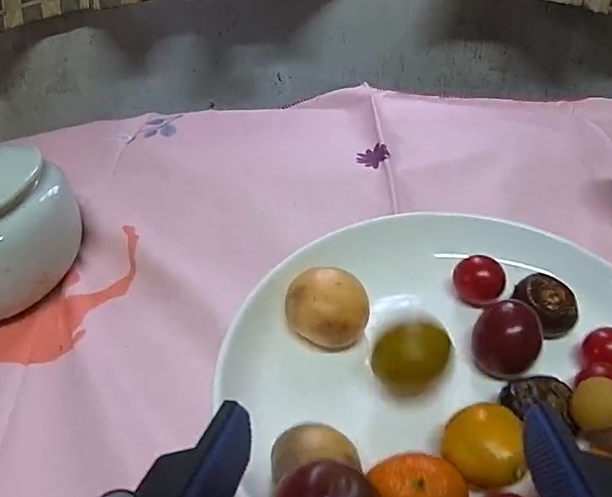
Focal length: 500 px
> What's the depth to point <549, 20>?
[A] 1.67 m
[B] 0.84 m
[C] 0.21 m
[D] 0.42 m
[B] 0.84 m
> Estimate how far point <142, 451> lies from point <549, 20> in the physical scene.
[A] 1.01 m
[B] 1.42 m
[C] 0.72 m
[A] 1.01 m
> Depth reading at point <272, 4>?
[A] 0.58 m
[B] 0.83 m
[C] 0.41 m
[B] 0.83 m
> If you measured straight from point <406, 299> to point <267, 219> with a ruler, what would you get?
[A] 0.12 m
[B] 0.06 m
[A] 0.12 m
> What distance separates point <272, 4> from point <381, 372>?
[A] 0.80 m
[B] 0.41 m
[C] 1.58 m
[A] 0.80 m
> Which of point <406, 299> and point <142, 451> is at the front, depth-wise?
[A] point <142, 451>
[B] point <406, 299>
[A] point <142, 451>
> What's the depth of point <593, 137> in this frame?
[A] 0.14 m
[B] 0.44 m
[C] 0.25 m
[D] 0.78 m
[B] 0.44 m
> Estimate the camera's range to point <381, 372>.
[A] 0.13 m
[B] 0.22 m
[B] 0.22 m
